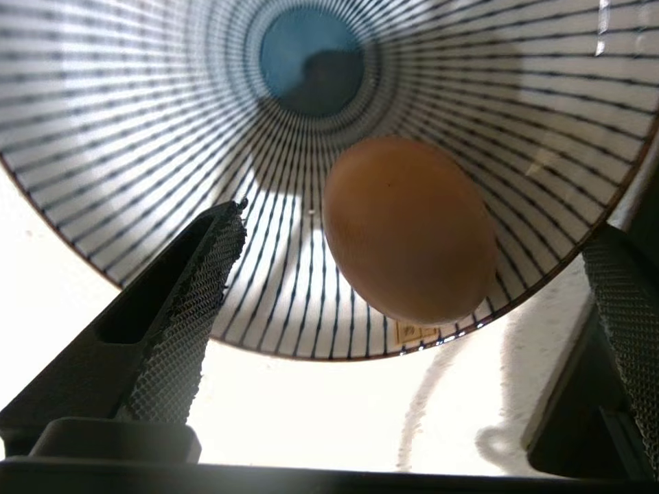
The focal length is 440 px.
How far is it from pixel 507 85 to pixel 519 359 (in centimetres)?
10.8

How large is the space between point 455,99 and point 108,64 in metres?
0.097

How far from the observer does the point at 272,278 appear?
0.497ft

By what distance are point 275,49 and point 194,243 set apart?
62mm

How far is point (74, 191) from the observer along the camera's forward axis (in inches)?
5.44

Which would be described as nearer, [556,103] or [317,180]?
[556,103]

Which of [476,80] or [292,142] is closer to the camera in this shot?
[476,80]

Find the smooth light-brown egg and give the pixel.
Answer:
[408,230]

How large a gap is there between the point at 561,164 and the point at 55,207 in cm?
14.5

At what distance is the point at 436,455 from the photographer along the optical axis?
0.205 m

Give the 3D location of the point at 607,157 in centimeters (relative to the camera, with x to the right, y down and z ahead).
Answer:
(7.2, -2.3, 10.8)

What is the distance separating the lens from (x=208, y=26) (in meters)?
0.127

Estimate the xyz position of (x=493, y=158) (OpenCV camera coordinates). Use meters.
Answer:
(0.047, -0.026, 0.123)

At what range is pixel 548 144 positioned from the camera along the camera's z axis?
115mm

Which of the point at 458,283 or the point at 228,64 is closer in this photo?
the point at 458,283

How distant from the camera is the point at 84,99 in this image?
0.131 meters

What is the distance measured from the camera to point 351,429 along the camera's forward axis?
0.677ft

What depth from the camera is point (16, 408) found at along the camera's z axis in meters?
0.068
